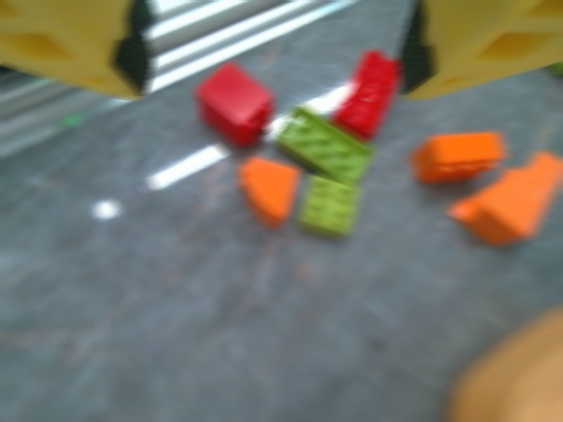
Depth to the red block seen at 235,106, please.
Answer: 8.4 in.
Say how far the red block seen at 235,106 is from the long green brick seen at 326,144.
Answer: 2.7 in.
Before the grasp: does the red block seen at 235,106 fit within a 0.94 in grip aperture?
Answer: No.
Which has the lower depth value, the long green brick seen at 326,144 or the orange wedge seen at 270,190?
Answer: The orange wedge.
